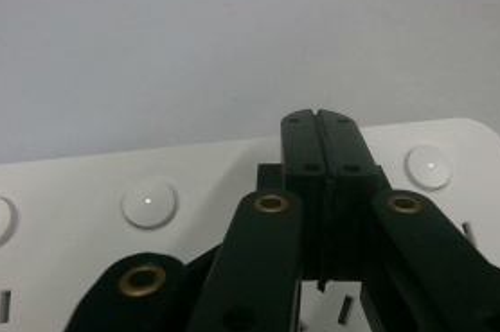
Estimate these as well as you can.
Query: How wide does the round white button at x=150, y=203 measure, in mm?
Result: 14 mm
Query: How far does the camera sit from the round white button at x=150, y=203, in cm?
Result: 10.8 cm
